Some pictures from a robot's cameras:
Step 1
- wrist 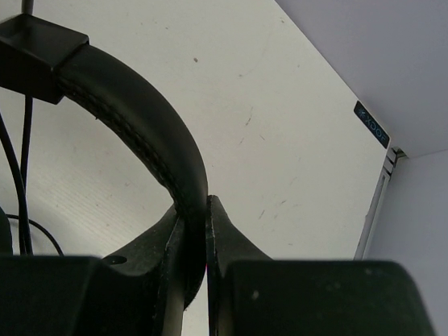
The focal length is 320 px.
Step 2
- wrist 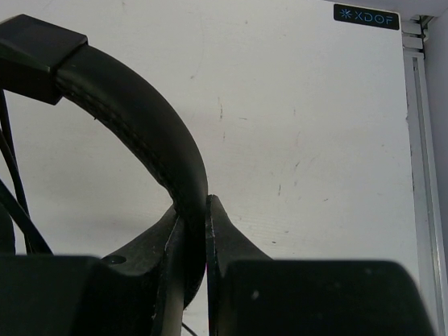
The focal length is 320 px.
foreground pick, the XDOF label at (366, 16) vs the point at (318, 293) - the point at (318, 293)
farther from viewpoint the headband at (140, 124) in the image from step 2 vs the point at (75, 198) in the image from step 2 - the point at (75, 198) in the image from step 2
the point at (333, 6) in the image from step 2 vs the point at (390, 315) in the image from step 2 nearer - the point at (390, 315) in the image from step 2
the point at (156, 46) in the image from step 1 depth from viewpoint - 40.3 centimetres
